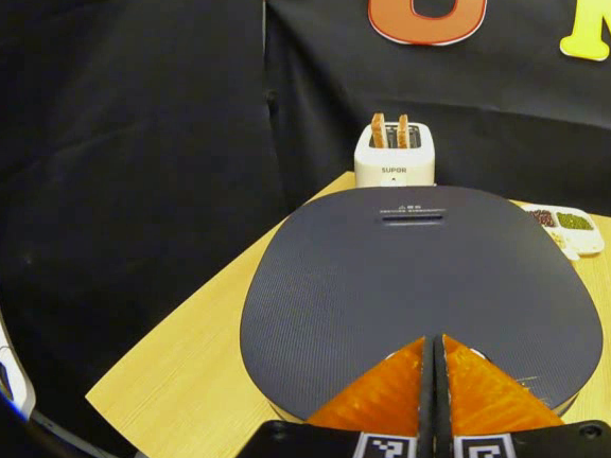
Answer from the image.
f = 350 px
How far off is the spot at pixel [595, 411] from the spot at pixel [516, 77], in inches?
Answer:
28.5in
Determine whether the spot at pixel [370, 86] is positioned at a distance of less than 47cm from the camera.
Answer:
no
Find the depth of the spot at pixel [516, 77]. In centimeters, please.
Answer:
55.0cm
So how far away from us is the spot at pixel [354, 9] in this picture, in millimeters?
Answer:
646mm
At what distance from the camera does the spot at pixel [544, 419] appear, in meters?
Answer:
0.066m
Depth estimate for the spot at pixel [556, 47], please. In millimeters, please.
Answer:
463mm
